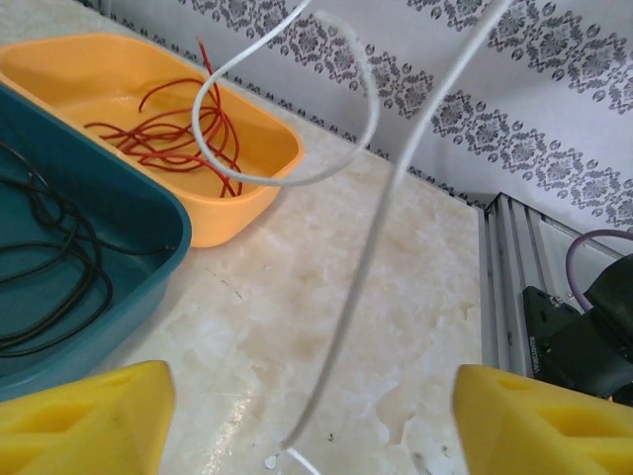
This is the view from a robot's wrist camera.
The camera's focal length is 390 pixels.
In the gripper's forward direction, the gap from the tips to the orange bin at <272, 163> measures 32 centimetres.
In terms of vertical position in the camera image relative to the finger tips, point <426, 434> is further down.
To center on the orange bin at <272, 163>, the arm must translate left.
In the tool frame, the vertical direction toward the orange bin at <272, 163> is down.
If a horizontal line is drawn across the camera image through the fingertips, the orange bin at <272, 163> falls above it.
